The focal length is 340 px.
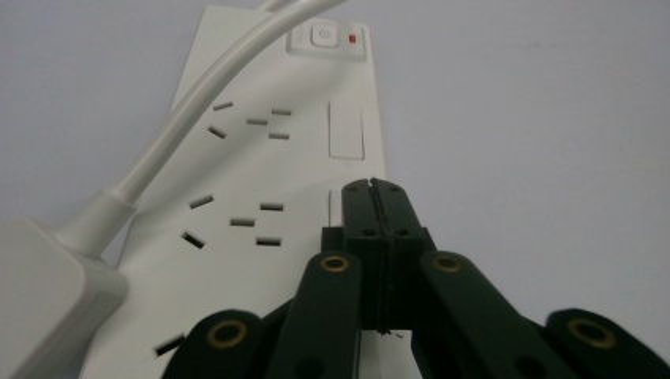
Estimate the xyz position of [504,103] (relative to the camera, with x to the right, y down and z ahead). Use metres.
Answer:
(0.101, -0.051, 0.203)

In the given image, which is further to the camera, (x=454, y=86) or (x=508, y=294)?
(x=454, y=86)

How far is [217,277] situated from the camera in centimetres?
10.3

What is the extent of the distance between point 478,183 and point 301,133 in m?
0.091

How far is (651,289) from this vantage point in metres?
0.150

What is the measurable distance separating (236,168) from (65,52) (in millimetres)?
132

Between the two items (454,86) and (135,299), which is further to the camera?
(454,86)

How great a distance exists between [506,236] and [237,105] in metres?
0.130

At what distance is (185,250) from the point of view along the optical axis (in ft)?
0.346

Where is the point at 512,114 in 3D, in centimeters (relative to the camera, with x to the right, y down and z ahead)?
(10.3, -4.4, 19.9)

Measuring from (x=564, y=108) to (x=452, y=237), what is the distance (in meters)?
0.128

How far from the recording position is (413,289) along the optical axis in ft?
0.248

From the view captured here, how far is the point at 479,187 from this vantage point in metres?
0.167

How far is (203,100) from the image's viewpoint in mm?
104

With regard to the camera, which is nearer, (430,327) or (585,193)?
(430,327)

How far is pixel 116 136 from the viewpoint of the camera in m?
0.153

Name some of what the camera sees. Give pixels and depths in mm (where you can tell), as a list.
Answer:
- white cable (185, 111)
- white plastic power strip (271, 158): 128 mm

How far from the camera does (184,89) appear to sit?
5.49 inches
